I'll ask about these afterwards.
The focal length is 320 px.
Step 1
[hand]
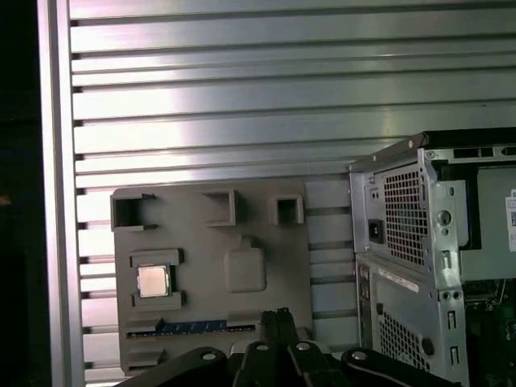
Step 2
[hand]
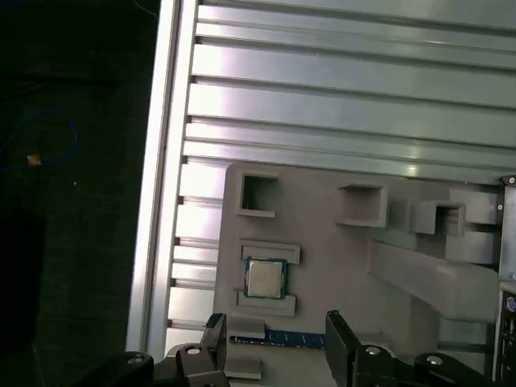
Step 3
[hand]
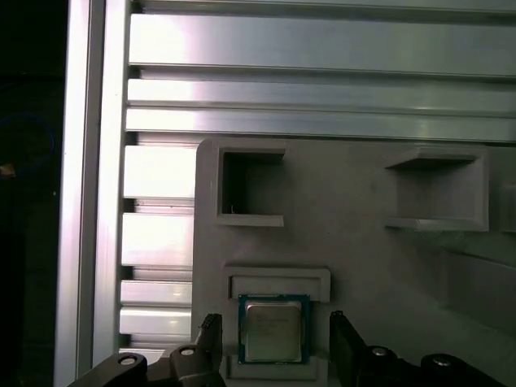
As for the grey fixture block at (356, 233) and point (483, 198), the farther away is the grey fixture block at (356, 233).
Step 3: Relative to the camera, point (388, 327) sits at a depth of 181 millimetres.
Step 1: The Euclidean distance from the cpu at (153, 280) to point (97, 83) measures 237 millimetres.
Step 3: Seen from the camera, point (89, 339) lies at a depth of 188 millimetres.
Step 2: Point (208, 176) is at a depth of 314 millimetres.
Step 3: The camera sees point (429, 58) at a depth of 194 millimetres.
